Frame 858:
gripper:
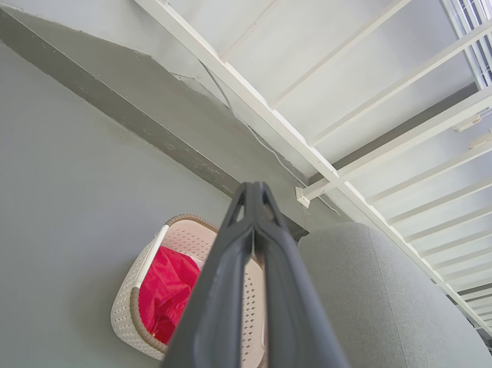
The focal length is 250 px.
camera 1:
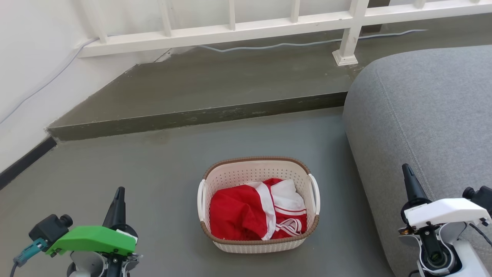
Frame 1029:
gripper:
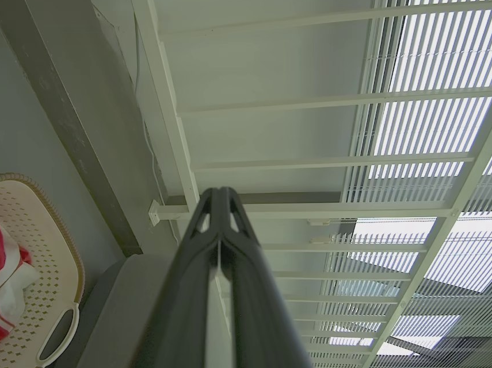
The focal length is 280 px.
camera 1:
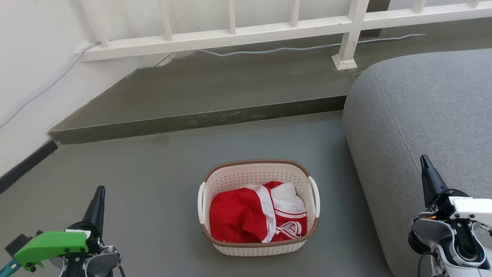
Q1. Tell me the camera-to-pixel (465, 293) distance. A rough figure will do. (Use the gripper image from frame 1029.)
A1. 152 cm

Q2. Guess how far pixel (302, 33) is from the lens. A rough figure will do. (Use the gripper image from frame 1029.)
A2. 87 cm

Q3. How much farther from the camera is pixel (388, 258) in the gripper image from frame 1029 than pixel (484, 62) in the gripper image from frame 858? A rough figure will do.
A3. 48 cm

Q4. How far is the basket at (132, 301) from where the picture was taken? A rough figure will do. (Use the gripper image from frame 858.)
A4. 35 cm

